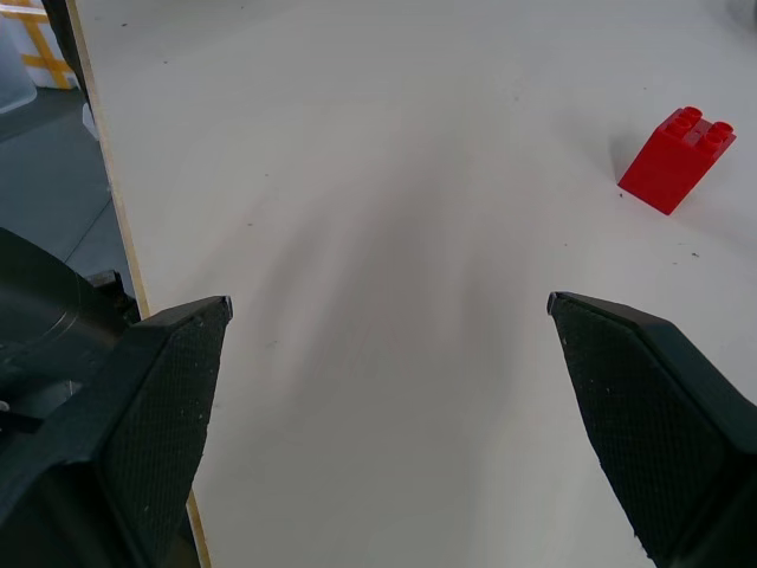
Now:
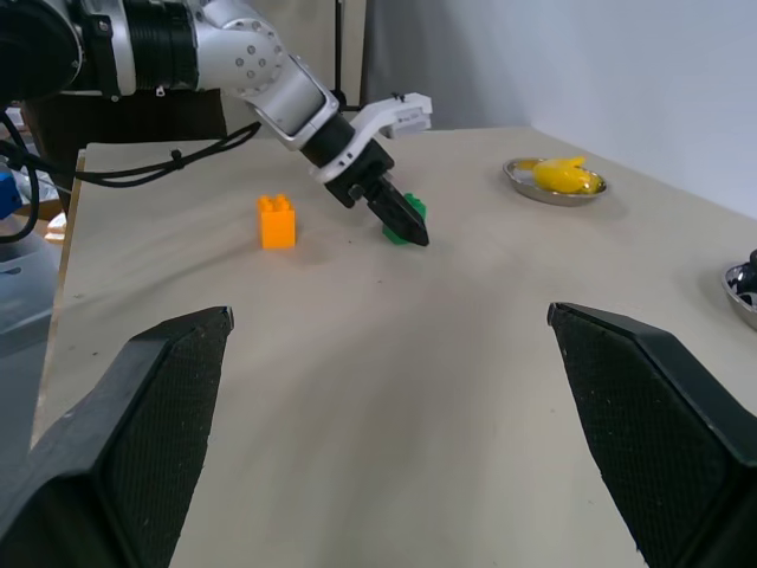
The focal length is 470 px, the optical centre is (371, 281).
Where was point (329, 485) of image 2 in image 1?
[362, 142]
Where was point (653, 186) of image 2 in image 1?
out of view
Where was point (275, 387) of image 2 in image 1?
[300, 77]
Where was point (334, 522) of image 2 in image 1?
[369, 164]
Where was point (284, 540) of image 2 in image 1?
[328, 172]
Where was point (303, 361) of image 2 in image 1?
[324, 60]
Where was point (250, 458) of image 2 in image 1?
[287, 123]
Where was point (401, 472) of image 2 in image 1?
[425, 136]
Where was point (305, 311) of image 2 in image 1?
[319, 24]
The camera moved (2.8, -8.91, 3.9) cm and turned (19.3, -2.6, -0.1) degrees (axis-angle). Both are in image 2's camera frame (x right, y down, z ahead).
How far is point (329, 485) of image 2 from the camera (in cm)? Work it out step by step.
In image 1: (362, 142)
Lens distortion: small
With the camera's turn undone = (362, 142) rotated by (-19.3, 2.6, 0.1) degrees = (384, 304)
Disparity in y = 304 − 485 = -181 px
Pixels from centre = 304 − 281 = 23 px
Depth = (focal length × move down − pixels from centre × move ahead) ÷ disparity = (470 × (-8.91) − 23 × 3.9) ÷ (-181) = (-4187.7 − 89.7) ÷ (-181) = -4277.4 ÷ (-181) = 23.6 cm
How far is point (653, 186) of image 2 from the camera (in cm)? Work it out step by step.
In image 1: out of view, so can't triangulate
Depth by eye ≈ 67.9 cm
